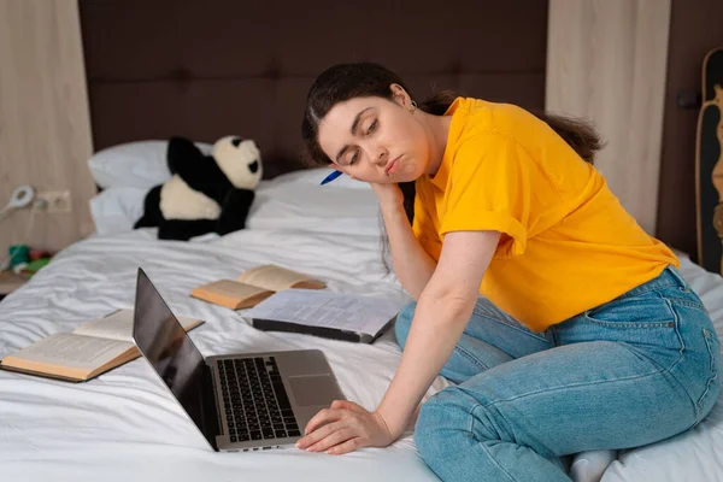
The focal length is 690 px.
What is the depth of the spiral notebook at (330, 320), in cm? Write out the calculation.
Edge pixels: (247, 309), (391, 326)
True size: about 29.8 cm
Size in the image = sqrt((391 - 247)^2 + (326 - 309)^2) = 145 px
Distance from the camera = focal length * true size / size in the image = 690 * 29.8 / 145 = 141.8 cm
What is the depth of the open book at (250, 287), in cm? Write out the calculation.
Edge pixels: (191, 295), (325, 284)
True size: about 32.2 cm
Size in the image = sqrt((325 - 191)^2 + (295 - 284)^2) = 134 px
Distance from the camera = focal length * true size / size in the image = 690 * 32.2 / 134 = 165.8 cm
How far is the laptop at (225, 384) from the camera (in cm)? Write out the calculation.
Edge pixels: (134, 301), (344, 398)
True size: about 35.7 cm
Size in the image = sqrt((344 - 134)^2 + (398 - 301)^2) = 231 px
Distance from the camera = focal length * true size / size in the image = 690 * 35.7 / 231 = 106.6 cm
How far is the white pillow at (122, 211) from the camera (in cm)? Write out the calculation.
Edge pixels: (90, 210), (143, 210)
True size: about 18.0 cm
Size in the image = 143 - 90 = 53 px
Distance from the camera = focal length * true size / size in the image = 690 * 18.0 / 53 = 234.3 cm
